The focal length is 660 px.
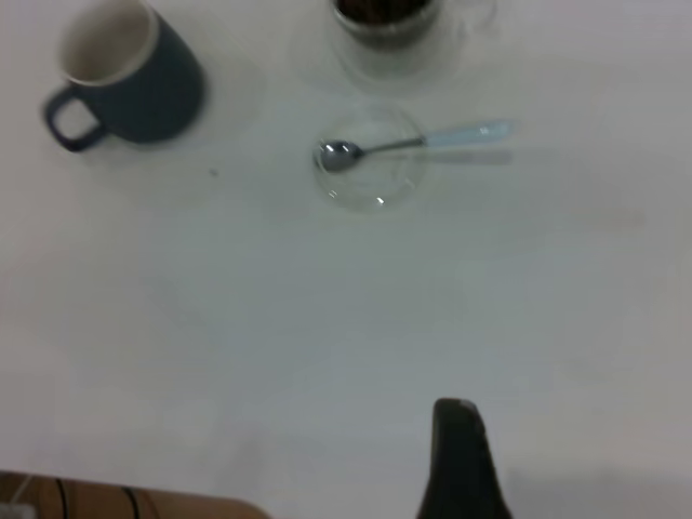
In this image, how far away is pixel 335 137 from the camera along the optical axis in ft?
1.720

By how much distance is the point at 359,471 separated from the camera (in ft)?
1.436

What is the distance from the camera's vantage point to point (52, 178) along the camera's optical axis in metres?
0.567

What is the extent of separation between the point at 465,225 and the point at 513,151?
0.068 meters

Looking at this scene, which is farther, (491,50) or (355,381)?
(491,50)

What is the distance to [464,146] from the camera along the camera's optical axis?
19.69 inches

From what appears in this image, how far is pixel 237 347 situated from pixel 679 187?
330 mm

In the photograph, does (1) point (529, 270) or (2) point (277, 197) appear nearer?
(1) point (529, 270)

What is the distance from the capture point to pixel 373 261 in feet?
1.585

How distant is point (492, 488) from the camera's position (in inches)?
3.59

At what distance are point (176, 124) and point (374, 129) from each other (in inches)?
6.24

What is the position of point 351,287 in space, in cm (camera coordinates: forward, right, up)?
(48.0, 0.9, -1.6)

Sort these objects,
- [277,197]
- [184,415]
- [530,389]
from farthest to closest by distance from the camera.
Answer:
[277,197], [184,415], [530,389]

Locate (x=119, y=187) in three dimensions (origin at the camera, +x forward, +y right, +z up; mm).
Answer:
(550, -183, 65)

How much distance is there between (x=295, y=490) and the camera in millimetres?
443

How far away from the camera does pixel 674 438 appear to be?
40.6 centimetres

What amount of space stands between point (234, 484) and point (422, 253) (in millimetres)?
208

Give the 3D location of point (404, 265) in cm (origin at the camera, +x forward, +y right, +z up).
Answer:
(47.7, 4.7, 0.0)

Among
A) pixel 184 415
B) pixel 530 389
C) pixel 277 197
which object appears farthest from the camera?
pixel 277 197

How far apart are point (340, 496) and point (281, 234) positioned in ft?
0.641

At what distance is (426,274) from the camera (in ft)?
1.548

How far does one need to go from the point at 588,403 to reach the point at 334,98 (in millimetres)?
300

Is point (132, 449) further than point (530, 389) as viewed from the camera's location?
Yes
